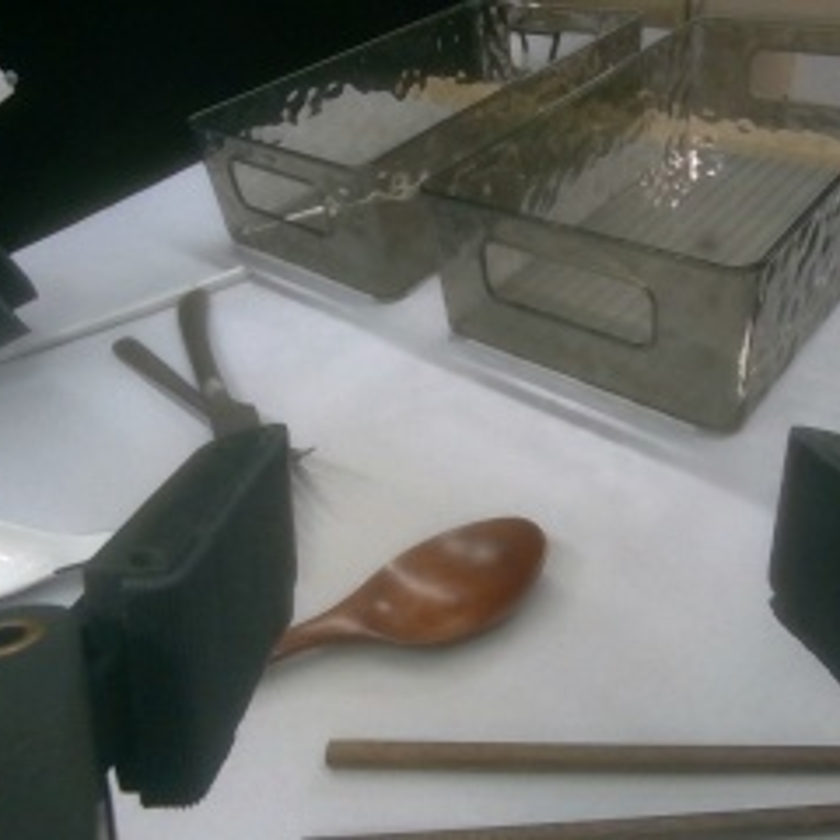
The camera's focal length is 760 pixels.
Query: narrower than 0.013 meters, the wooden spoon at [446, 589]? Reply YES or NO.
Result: NO
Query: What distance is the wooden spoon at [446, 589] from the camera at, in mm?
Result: Roughly 243 millimeters.
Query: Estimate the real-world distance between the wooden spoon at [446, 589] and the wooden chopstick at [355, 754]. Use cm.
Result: My estimate is 5.5 centimeters.
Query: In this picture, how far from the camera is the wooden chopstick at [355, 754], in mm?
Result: Maybe 221 millimeters.
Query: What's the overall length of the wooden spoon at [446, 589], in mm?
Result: Roughly 92 millimeters.
